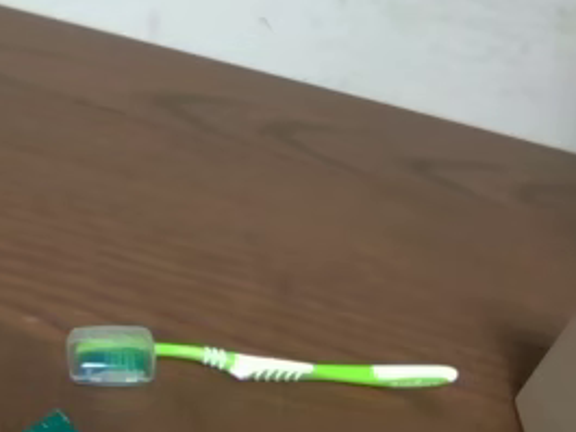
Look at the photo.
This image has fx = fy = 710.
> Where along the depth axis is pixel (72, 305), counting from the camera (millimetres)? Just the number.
336
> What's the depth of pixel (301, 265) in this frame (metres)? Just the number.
0.411
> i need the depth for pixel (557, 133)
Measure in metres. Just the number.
0.654
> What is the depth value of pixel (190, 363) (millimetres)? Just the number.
327
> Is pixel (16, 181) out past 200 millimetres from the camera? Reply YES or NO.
YES
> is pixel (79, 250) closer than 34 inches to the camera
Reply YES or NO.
YES
